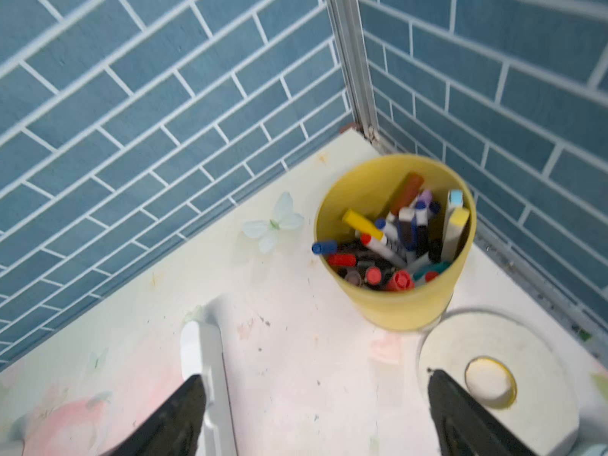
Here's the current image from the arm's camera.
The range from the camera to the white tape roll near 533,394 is 22.0 centimetres.
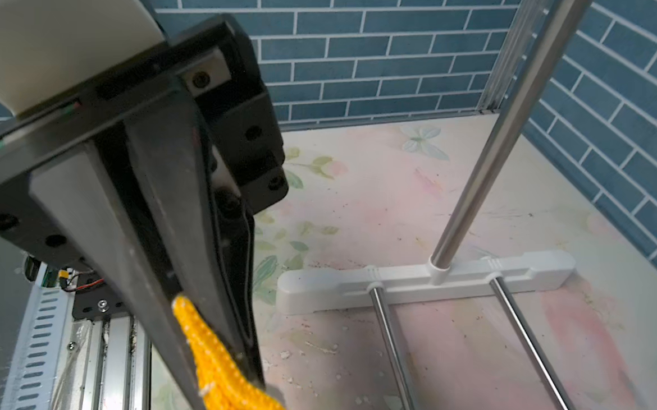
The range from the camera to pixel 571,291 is 53.9 centimetres.
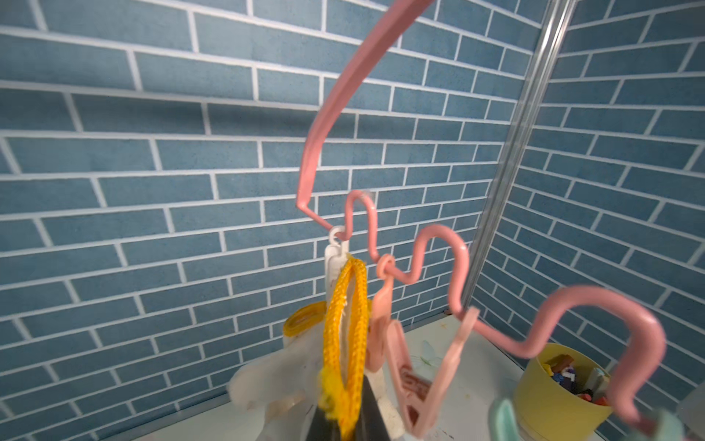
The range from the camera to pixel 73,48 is 22.2 centimetres.
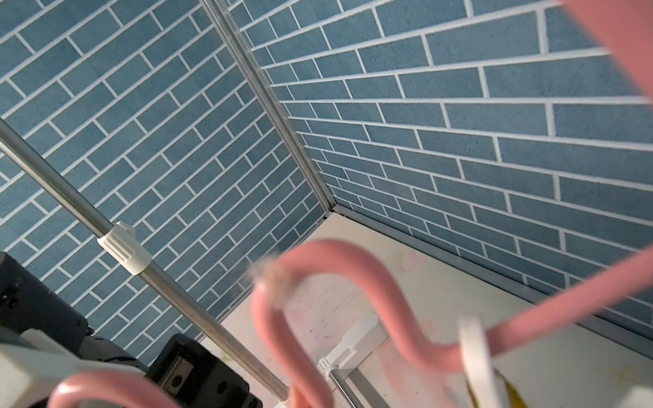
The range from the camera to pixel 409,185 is 62.0 centimetres.
